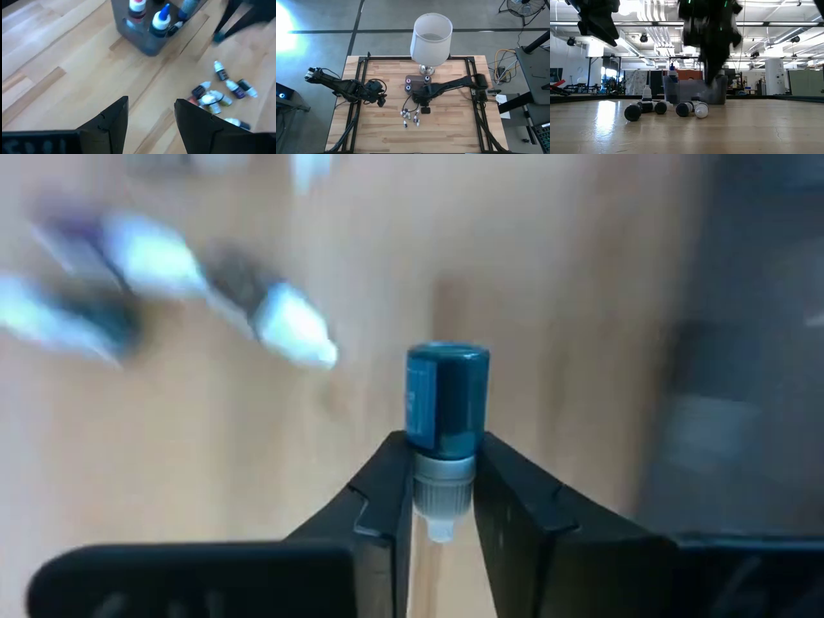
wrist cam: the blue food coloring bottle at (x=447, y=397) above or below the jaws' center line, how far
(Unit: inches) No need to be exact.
1 inch up
